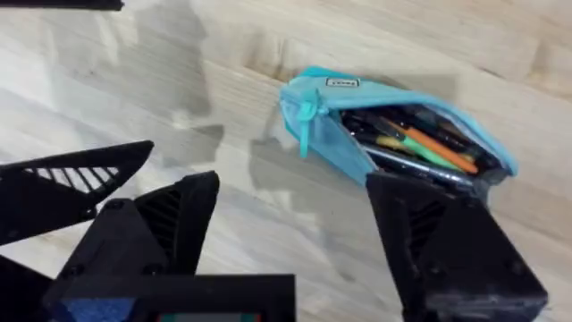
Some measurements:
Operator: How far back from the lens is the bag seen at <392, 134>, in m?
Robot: 0.315 m from the camera.
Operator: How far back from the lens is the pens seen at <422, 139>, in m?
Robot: 0.318 m from the camera.
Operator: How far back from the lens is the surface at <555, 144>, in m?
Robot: 0.344 m from the camera.
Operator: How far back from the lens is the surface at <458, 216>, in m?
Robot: 0.134 m from the camera.
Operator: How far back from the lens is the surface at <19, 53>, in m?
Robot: 0.401 m from the camera.
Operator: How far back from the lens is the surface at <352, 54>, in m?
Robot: 0.356 m from the camera.
